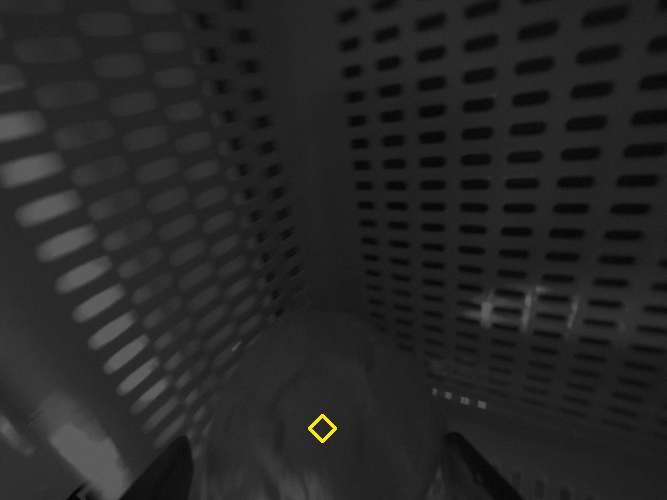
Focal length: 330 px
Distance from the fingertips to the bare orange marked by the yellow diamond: 1.1 cm.
